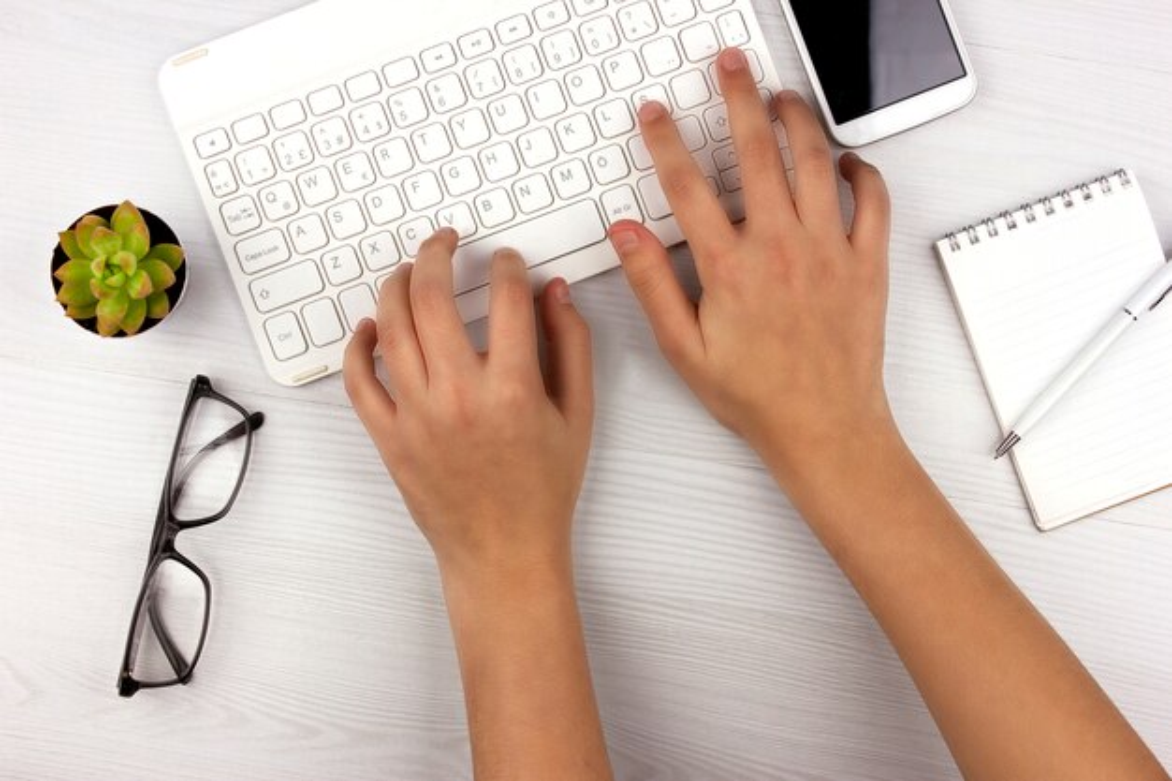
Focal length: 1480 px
- grip width for the black plant pot (cm): 5.6
- the keyboard key at (530,235) long side (cm): 6.4
- distance between the keyboard key at (530,235) and the black plant pot at (154,238) (cm): 15.3
- the shift key at (287,287) length estimate (cm): 3.0
